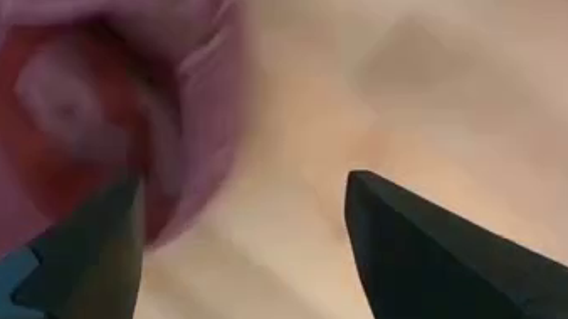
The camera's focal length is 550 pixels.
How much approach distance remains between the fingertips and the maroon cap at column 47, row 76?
145 millimetres.

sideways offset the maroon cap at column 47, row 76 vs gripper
Left 83 millimetres.

